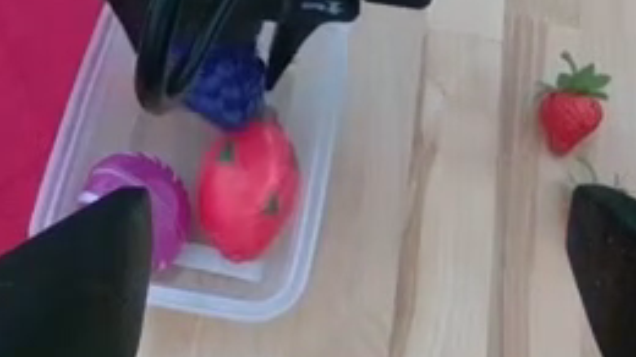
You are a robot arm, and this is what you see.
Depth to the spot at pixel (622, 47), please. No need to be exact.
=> About 48 centimetres
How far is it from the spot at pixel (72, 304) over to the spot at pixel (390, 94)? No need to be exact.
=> About 38 centimetres
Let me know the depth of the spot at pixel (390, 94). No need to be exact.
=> About 45 centimetres
